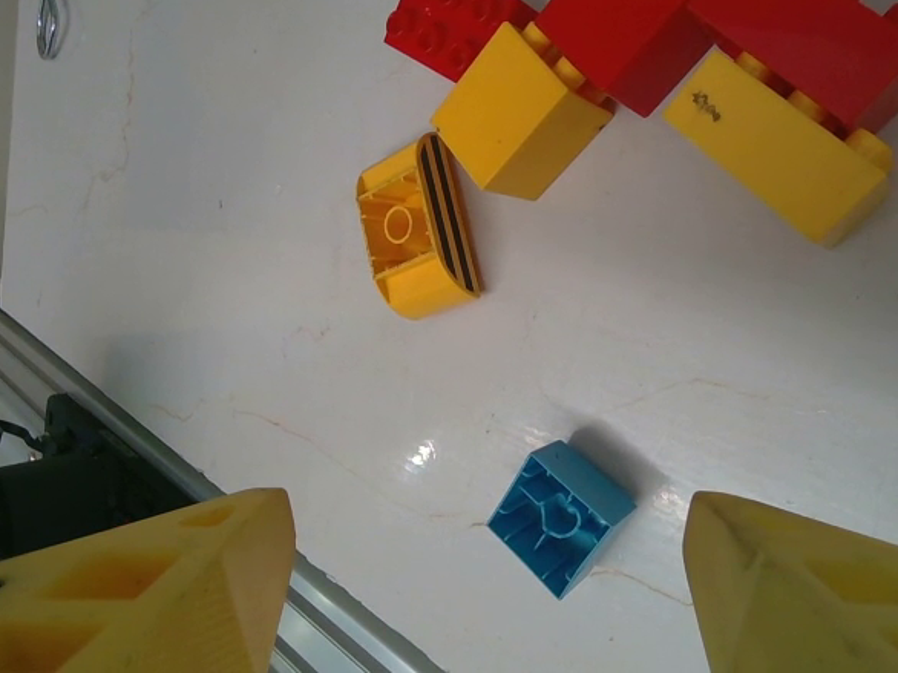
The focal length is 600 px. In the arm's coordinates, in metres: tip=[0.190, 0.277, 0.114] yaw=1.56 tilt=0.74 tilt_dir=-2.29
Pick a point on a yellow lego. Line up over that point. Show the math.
Yellow lego: at (520, 117)
Spot straight below the gripper: (686, 417)
Error right in the image ≈ -0.038 m
Error up in the image ≈ 0.087 m
Image right, in the arm's axes = (cos(yaw), sin(yaw)) = (cos(1.56), sin(1.56)) = (0.011, 1.000)
Image up, in the arm's axes = (-sin(yaw), cos(yaw)) = (-1.000, 0.011)
Move = error right · image right + error up · image up = -0.038 · (0.011, 1.000) + 0.087 · (-1.000, 0.011) = (-0.087, -0.037) m
Goal = tip + move = (0.190, 0.277) + (-0.087, -0.037) = (0.103, 0.240) m
Distance to move = √((-0.087)² + (-0.037)²) = 0.095 m
Lined up already (within 0.02 m)? 0.095 ≥ 0.02, so no
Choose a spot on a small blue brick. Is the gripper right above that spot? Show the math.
Small blue brick: at (561, 511)
Spot straight below the gripper: (686, 417)
Error right in the image ≈ -0.037 m
Error up in the image ≈ -0.033 m
Image right, in the arm's axes = (cos(yaw), sin(yaw)) = (cos(1.56), sin(1.56)) = (0.011, 1.000)
Image up, in the arm's axes = (-sin(yaw), cos(yaw)) = (-1.000, 0.011)
Move = error right · image right + error up · image up = -0.037 · (0.011, 1.000) + (-0.033) · (-1.000, 0.011) = (0.033, -0.037) m
Goal = tip + move = (0.190, 0.277) + (0.033, -0.037) = (0.223, 0.240) m
Distance to move = √(0.033² + (-0.037)²) = 0.050 m
Lined up (within 0.02 m)? 0.050 ≥ 0.02, so no
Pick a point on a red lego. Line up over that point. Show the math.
Red lego: at (448, 14)
Spot straight below the gripper: (686, 417)
Error right in the image ≈ -0.073 m
Error up in the image ≈ 0.129 m
Image right, in the arm's axes = (cos(yaw), sin(yaw)) = (cos(1.56), sin(1.56)) = (0.011, 1.000)
Image up, in the arm's axes = (-sin(yaw), cos(yaw)) = (-1.000, 0.011)
Move = error right · image right + error up · image up = -0.073 · (0.011, 1.000) + 0.129 · (-1.000, 0.011) = (-0.130, -0.072) m
Goal = tip + move = (0.190, 0.277) + (-0.130, -0.072) = (0.060, 0.205) m
Distance to move = √((-0.130)² + (-0.072)²) = 0.149 m
Lined up already (within 0.02 m)? 0.149 ≥ 0.02, so no
